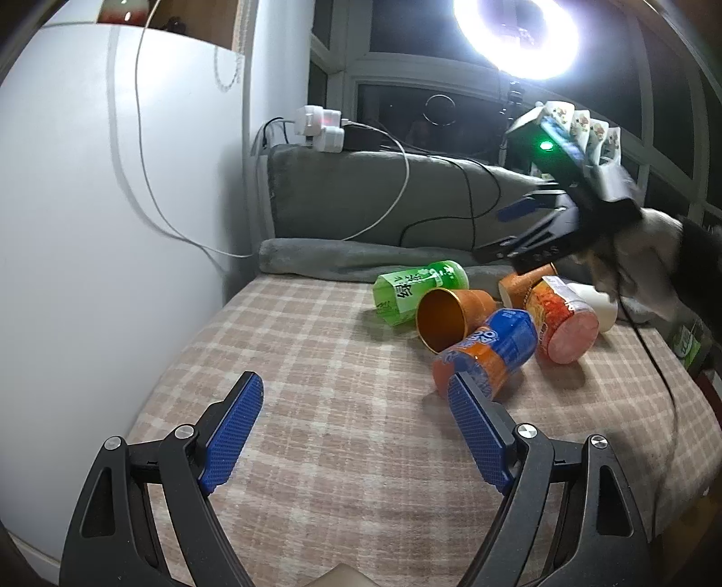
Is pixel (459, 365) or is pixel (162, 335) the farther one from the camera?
pixel (162, 335)

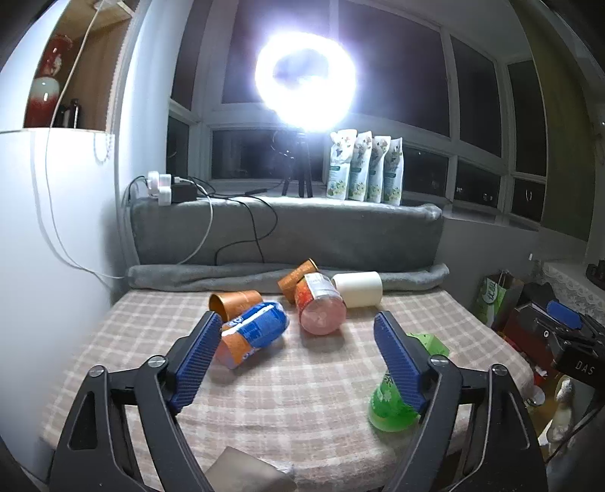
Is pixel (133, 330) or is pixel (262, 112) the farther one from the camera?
pixel (262, 112)

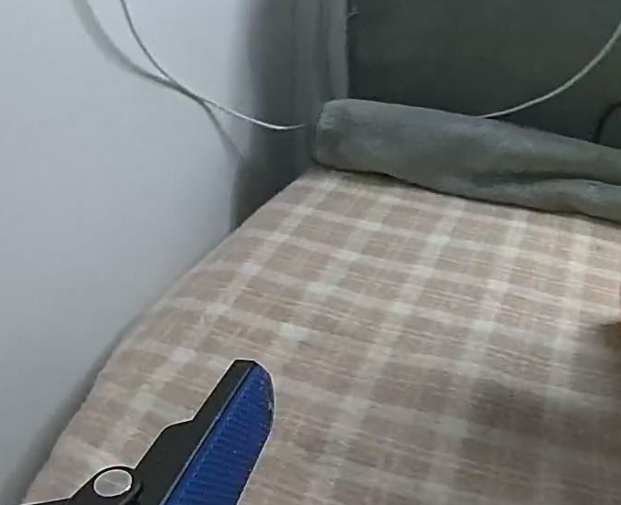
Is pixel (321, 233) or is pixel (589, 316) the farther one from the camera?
pixel (321, 233)

